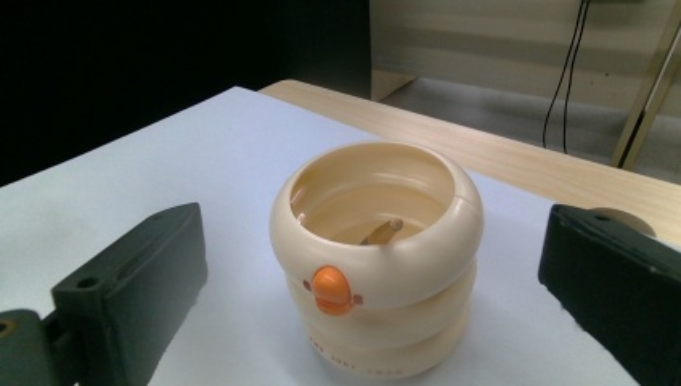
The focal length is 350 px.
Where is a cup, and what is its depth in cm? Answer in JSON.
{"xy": [365, 266], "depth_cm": 13.2}
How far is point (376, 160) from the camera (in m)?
0.20
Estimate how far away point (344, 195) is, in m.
0.21
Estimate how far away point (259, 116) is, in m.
0.48
